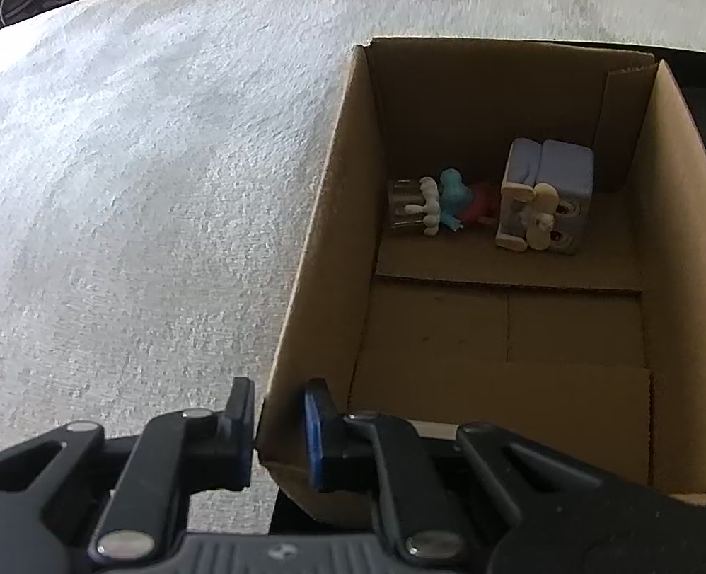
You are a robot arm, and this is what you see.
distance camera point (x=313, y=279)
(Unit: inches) 6.4
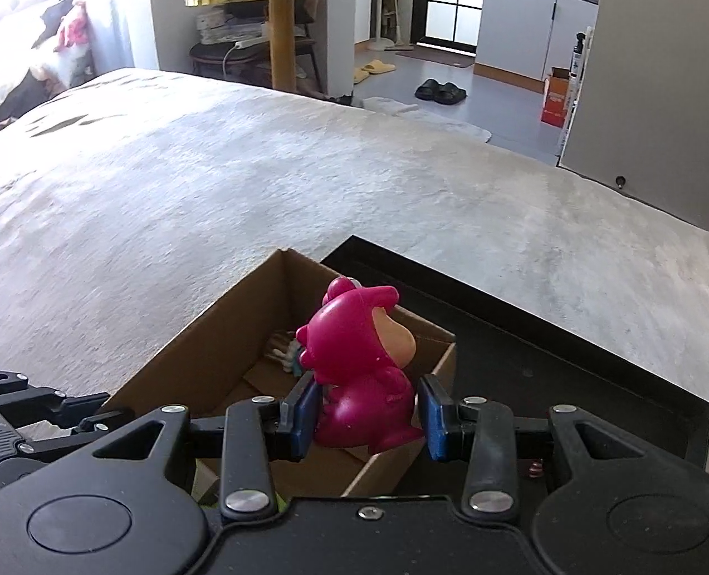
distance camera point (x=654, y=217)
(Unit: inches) 19.9
